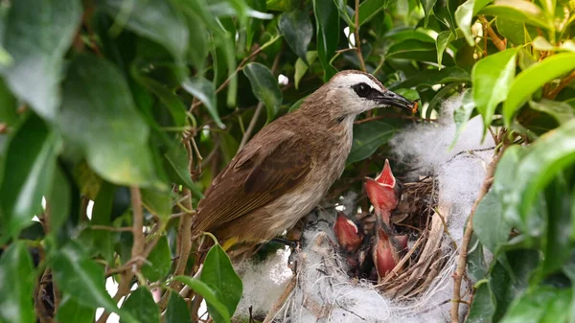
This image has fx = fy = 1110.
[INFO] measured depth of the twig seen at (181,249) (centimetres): 48.7
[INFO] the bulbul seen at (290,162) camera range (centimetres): 63.3
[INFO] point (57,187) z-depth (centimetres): 38.9
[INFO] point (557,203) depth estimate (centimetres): 38.8
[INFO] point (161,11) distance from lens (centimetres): 38.3
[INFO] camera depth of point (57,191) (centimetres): 38.8
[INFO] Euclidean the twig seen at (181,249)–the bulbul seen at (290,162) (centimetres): 15.9
